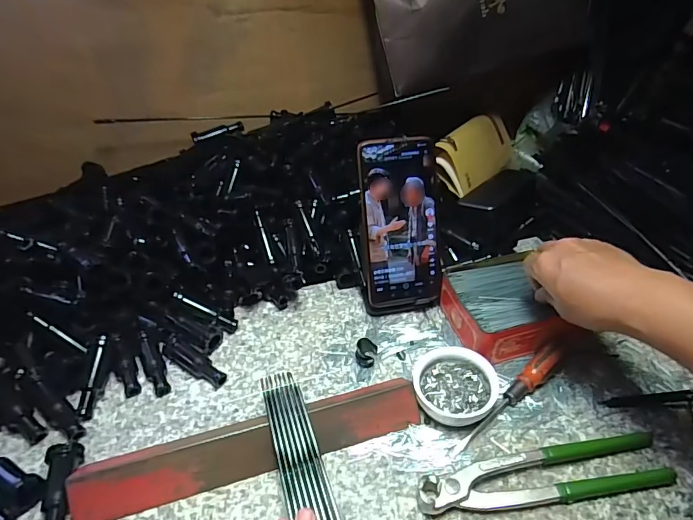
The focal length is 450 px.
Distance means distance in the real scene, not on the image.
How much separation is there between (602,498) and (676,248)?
0.910 ft

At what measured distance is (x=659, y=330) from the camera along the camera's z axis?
28.6 cm

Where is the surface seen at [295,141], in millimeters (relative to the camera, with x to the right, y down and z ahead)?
(-62, -150, 585)

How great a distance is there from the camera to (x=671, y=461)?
1.141 feet

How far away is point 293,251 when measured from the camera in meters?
0.525

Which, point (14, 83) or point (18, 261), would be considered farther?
point (14, 83)

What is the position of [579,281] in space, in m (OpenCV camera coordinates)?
(0.184, 0.017, 0.341)

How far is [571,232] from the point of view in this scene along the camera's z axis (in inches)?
21.16

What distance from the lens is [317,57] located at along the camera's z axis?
0.623 meters

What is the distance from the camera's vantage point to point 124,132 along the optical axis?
2.018 ft

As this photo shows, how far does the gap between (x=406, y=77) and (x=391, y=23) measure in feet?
0.204

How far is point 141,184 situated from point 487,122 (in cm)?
49.2

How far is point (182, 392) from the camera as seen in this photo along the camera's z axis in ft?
1.402

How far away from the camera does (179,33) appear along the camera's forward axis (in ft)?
1.880

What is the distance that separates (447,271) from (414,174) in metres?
0.110

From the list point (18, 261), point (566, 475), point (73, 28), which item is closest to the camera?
point (566, 475)

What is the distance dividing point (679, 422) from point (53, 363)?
54.8cm

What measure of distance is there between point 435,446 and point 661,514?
0.173 meters

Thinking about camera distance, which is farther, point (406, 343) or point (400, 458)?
point (406, 343)

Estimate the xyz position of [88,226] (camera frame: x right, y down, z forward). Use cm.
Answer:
(-28.0, -3.7, 52.9)

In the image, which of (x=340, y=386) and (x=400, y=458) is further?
(x=340, y=386)

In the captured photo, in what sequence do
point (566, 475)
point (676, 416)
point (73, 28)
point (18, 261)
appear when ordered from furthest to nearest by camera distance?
point (73, 28), point (18, 261), point (676, 416), point (566, 475)

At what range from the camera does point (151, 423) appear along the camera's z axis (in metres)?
0.403
